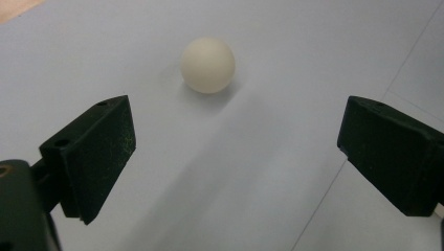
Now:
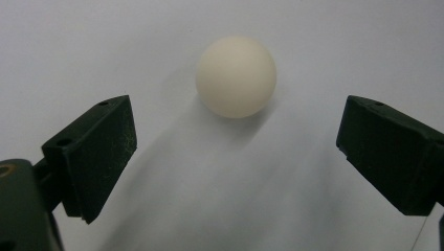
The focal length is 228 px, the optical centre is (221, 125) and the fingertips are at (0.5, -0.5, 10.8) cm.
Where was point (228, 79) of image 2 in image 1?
[201, 65]
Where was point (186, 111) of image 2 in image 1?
[176, 95]
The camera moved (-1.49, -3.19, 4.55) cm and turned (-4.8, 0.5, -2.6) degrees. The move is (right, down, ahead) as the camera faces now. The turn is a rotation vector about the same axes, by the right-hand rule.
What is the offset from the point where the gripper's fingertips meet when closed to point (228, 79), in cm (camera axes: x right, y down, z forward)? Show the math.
Match in image 1: (201, 65)
Lens distortion: small
Without the rotation = (201, 65) rotated by (4.8, -0.5, 2.6) degrees = (202, 43)
Shift in y = 43 - 79 = -36 px
Pixels from centre = 43 - 125 = -82 px
Depth = (focal length * move down - pixels from centre * move ahead) / shift = (228 * (-3.19) - (-82) * 4.55) / (-36) = (-727.32 - (-373.1)) / (-36) = -354.22 / (-36) = 9.8 cm
Right of the camera = (x - centre x) * depth / focal length = (228 - 221) * 9.8 / 228 = 0.3 cm
Down from the camera = (y - centre y) * depth / focal length = (79 - 125) * 9.8 / 228 = -2.0 cm
From the fingertips = (right, down, depth) - fingertips = (0.3, -2.0, 9.8) - (0.5, -0.5, 10.8) = (-0.2, -1.5, -1.0) cm
If I closed now, would that point be between the fingertips? maybe
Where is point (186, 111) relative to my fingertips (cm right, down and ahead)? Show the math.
Match in image 1: (176, 95)
Lens distortion: small
Without the rotation = (176, 95) rotated by (4.8, -0.5, 2.6) degrees = (175, 73)
Shift in y = 73 - 111 = -38 px
Pixels from centre = 73 - 125 = -52 px
Depth = (focal length * move down - pixels from centre * move ahead) / shift = (228 * (-3.19) - (-52) * 4.55) / (-38) = (-727.32 - (-236.6)) / (-38) = -490.72 / (-38) = 12.9 cm
Right of the camera = (x - centre x) * depth / focal length = (186 - 221) * 12.9 / 228 = -2.0 cm
Down from the camera = (y - centre y) * depth / focal length = (111 - 125) * 12.9 / 228 = -0.8 cm
From the fingertips = (right, down, depth) - fingertips = (-2.0, -0.8, 12.9) - (0.5, -0.5, 10.8) = (-2.5, -0.3, 2.1) cm
If I closed now, would that point be between the fingertips? no
